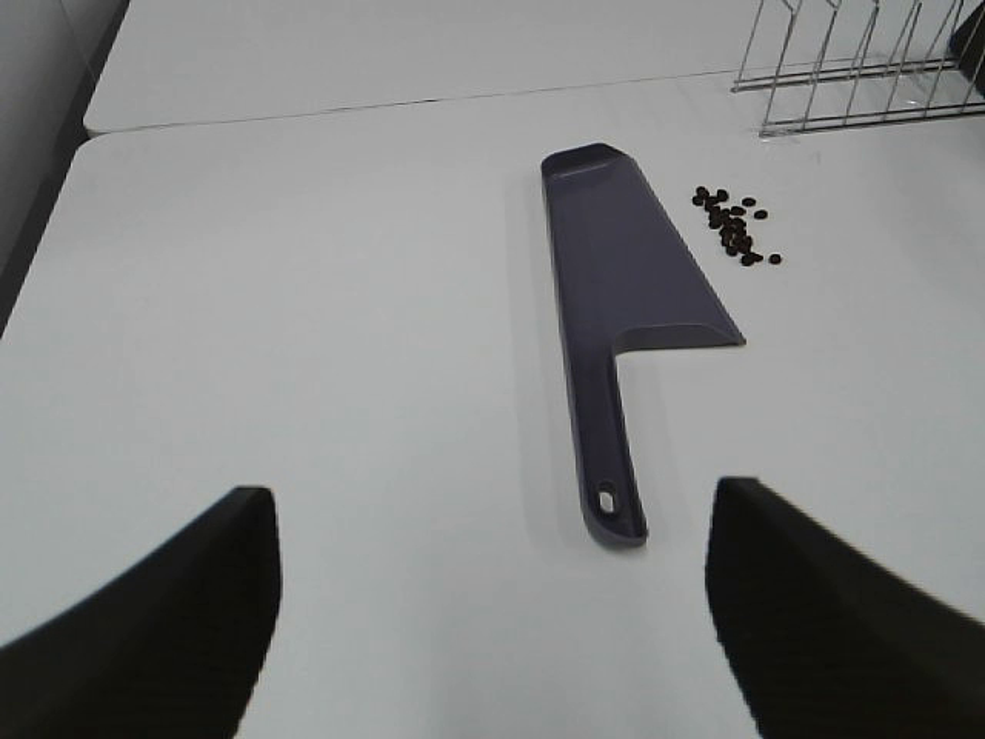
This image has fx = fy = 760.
Q1. In which direction and by how much should the end effector translate sideways to align with the beans seen at 731,228?
A1. Looks like 165mm to the right.

Q2. After going 660mm forward, am I still short of the beans seen at 731,228?
A2. No

